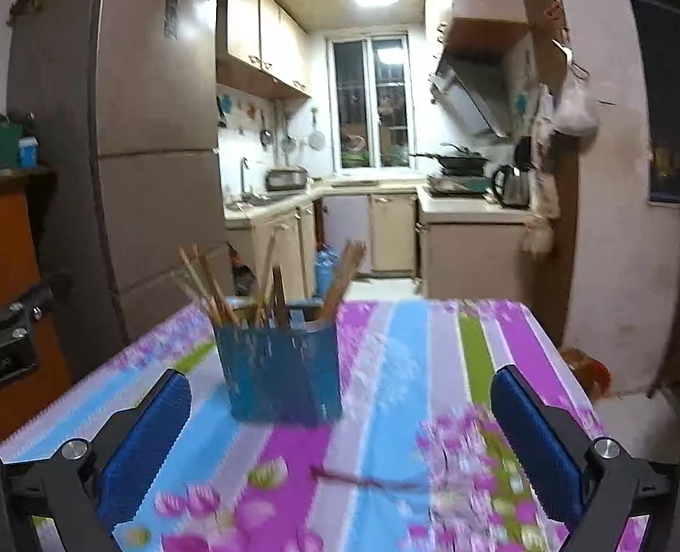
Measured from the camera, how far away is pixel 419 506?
0.992 feet

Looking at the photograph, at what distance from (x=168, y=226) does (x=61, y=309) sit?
45.3 centimetres

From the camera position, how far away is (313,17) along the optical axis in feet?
8.708

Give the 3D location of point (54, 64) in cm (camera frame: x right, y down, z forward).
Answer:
(-82.2, -59.7, 70.9)

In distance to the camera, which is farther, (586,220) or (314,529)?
(586,220)

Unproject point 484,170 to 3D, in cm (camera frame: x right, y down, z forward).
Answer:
(86.3, -62.2, 206.3)

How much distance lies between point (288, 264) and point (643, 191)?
1.908 metres

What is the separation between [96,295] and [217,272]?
47.3cm

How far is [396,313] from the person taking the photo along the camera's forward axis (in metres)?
0.757

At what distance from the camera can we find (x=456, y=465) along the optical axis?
0.346 m

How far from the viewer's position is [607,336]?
4.236ft

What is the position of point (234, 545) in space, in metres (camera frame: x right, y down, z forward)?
(-0.094, 0.243, 0.264)

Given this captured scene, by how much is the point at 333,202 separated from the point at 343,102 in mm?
1094

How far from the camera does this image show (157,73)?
0.876 m

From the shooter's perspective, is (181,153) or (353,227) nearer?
(181,153)

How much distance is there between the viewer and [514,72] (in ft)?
5.470

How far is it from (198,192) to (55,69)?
0.641 metres

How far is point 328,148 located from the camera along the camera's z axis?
3368 mm

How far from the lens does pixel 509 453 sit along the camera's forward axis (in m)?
0.346

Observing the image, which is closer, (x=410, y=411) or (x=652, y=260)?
(x=410, y=411)

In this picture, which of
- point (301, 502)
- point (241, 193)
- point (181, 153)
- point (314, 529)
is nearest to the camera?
point (314, 529)

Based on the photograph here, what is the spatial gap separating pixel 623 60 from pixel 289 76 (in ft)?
7.588

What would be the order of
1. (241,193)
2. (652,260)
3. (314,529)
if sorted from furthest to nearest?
(241,193)
(652,260)
(314,529)
